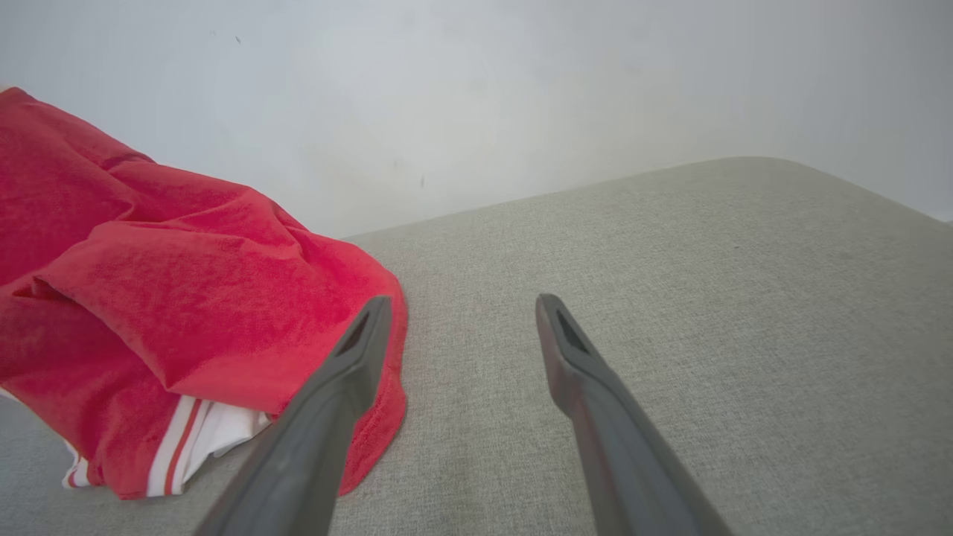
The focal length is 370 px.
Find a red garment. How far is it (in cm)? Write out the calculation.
Position in the image: (180, 300)
Edges: (104, 484), (232, 183)
Apparent span = sqrt((232 - 104)**2 + (484 - 183)**2) = 327 px
True span ~ 19.4 cm
Distance = focal length * true span / apparent span = 370 * 19.4 / 327 = 22.0 cm
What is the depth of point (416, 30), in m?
0.45
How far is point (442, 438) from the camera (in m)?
0.18
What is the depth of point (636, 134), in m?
0.53
